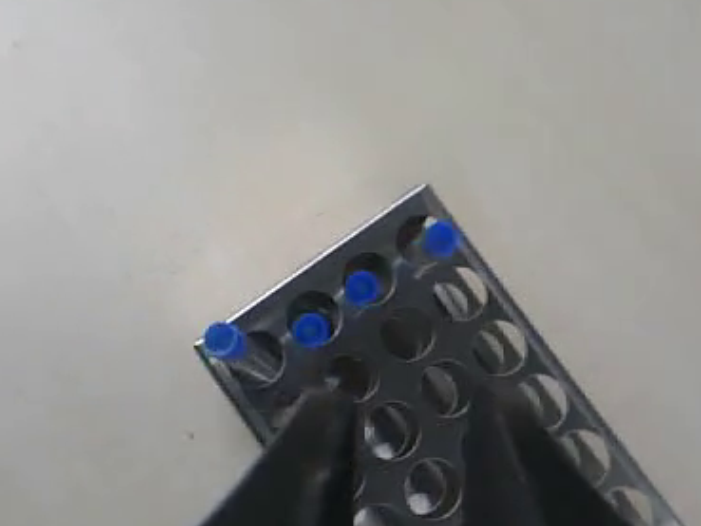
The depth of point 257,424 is 350mm.
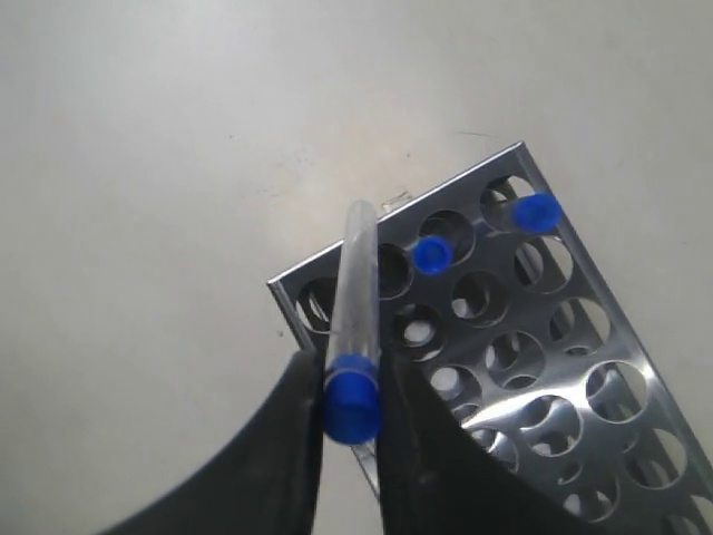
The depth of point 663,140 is 284mm.
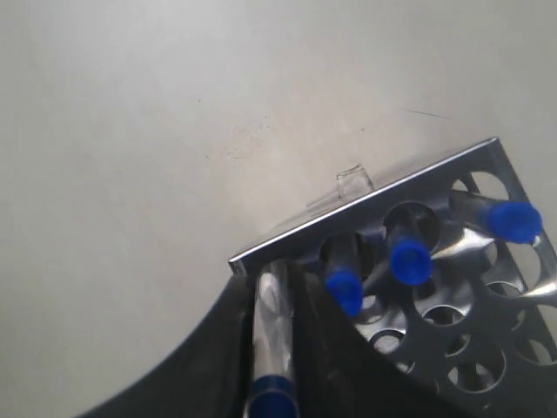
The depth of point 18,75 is 260mm.
